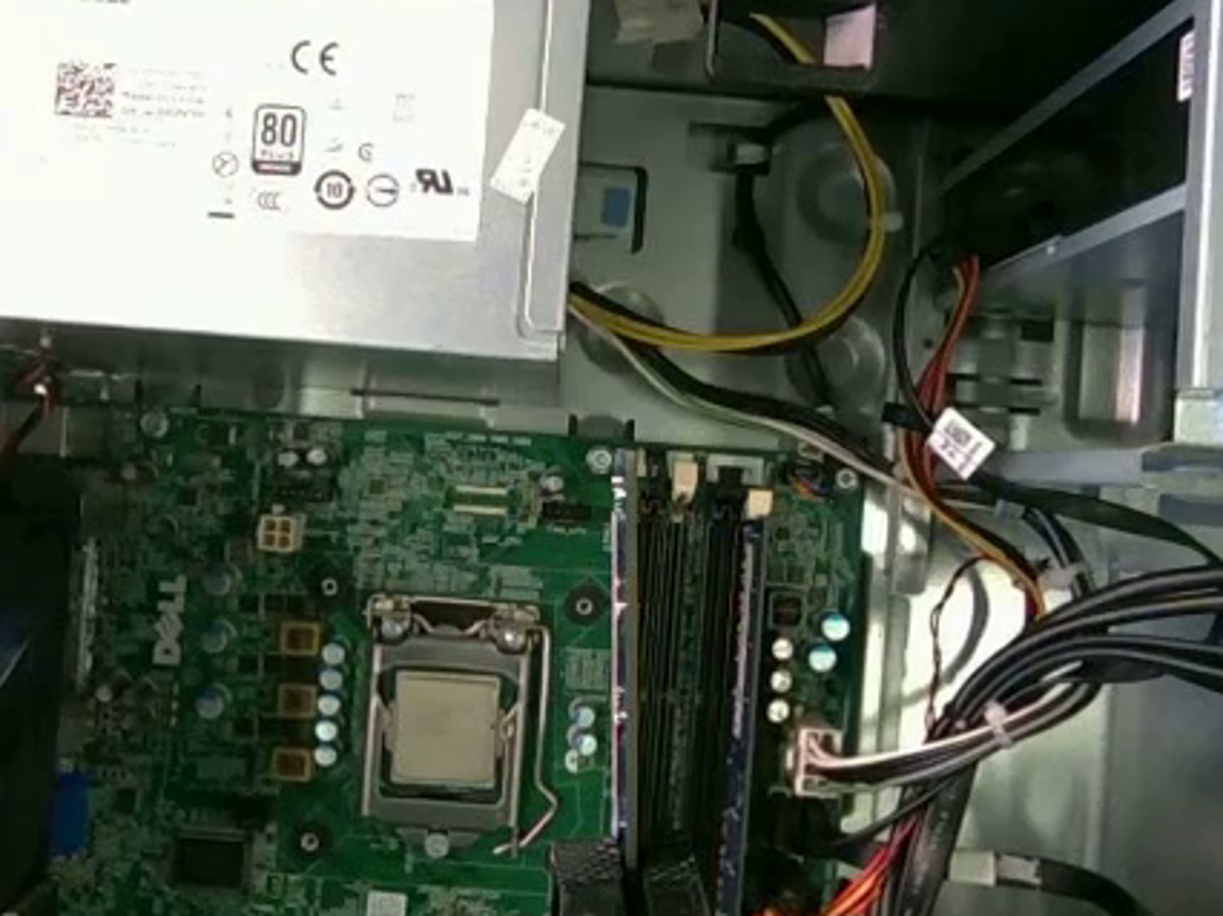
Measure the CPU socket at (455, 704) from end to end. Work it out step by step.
Physical size ≈ 6.7 cm
Edge pixels: (452, 834), (459, 601)
Apparent size = √((459 − 452)² + (834 − 601)²) = 233 px
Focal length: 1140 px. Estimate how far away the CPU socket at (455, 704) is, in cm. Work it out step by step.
Distance from the camera = focal length × physical size / apparent size = 1140 × 6.7 / 233 = 32.8 cm
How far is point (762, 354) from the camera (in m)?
0.316
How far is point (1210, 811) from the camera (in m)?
0.351
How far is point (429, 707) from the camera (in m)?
0.327
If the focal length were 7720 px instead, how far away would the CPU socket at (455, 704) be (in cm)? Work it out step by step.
Distance from the camera = focal length × physical size / apparent size = 7720 × 6.7 / 233 = 222.0 cm
